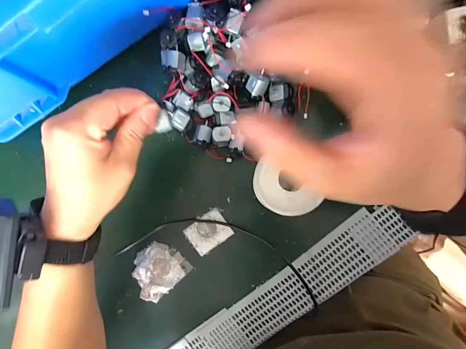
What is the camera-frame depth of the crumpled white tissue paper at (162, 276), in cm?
34.3
